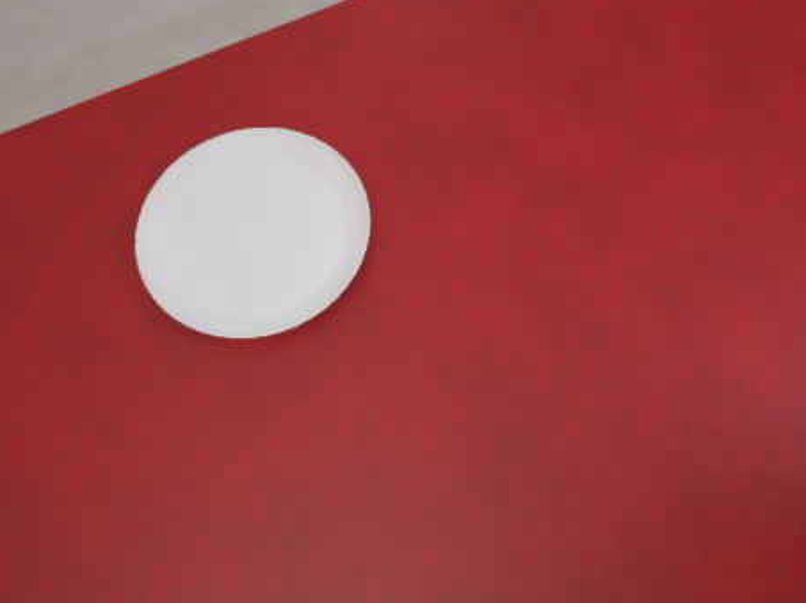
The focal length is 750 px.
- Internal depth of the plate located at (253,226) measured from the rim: 1.2 centimetres
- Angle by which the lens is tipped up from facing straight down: 20 deg
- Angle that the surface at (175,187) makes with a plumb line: 60 deg
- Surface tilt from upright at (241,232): 90 deg
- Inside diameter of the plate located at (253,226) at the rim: 17.3 centimetres
